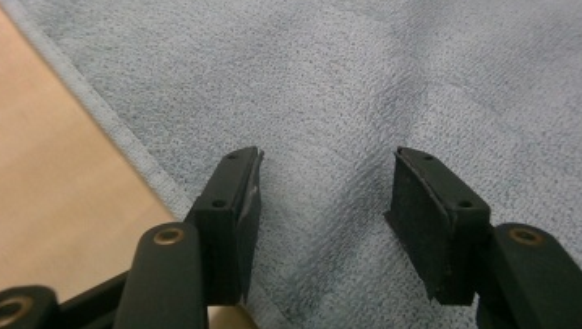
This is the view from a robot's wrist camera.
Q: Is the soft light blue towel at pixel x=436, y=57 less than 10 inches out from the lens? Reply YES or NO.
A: YES.
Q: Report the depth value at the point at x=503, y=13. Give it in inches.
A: I'd estimate 6.6 inches.
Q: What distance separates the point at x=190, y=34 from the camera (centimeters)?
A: Estimated at 14.1 centimeters.
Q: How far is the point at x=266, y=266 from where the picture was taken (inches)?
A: Looks like 3.6 inches.
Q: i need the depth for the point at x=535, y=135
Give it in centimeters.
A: 12.4 centimeters from the camera.
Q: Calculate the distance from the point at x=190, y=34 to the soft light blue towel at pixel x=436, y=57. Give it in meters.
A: It's about 0.104 meters.
